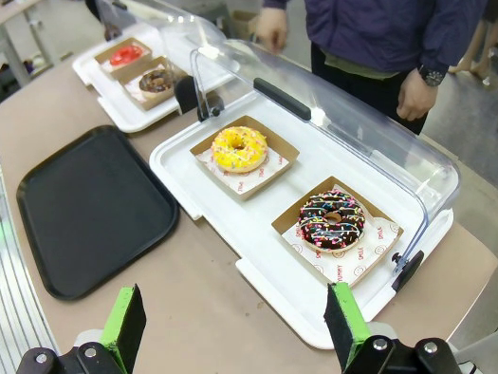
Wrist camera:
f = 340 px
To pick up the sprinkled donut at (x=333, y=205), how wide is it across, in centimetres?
9.1 cm
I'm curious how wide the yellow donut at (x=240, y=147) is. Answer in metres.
0.091 m
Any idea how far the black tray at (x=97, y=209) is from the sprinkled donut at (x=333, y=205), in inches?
15.8 in
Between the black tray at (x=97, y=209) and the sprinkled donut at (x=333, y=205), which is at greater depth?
the black tray
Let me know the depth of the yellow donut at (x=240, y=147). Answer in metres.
0.575 m
